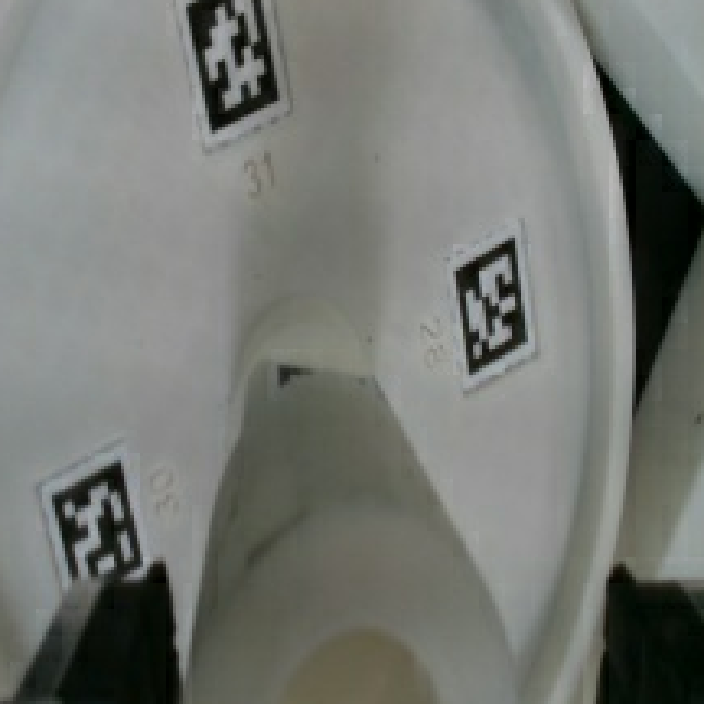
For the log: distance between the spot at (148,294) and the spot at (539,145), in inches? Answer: 4.6 inches
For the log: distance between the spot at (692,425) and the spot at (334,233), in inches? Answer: 4.6 inches
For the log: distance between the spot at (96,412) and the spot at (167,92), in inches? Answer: 2.1 inches
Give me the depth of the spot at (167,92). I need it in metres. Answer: 0.140 metres
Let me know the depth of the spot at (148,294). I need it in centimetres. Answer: 14.5 centimetres
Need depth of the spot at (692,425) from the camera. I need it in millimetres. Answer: 160 millimetres
